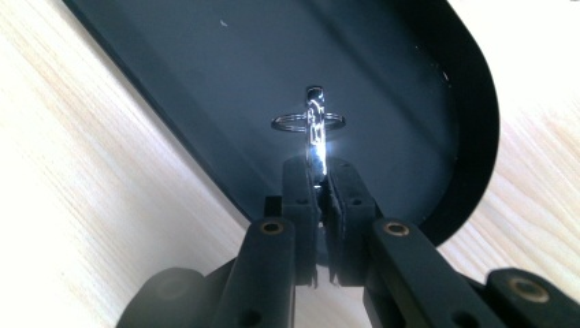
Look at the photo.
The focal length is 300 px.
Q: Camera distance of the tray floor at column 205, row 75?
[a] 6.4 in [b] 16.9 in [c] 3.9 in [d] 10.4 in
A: [a]
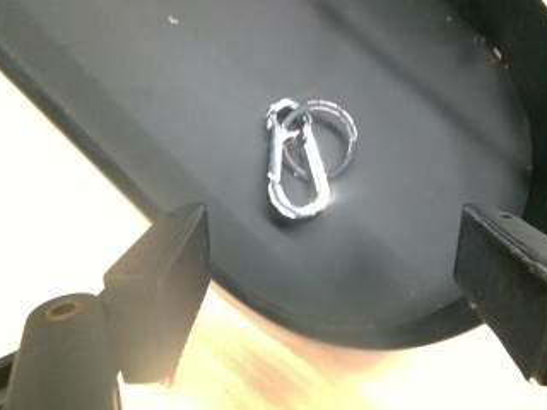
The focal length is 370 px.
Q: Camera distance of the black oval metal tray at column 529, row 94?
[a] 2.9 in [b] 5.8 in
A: [b]
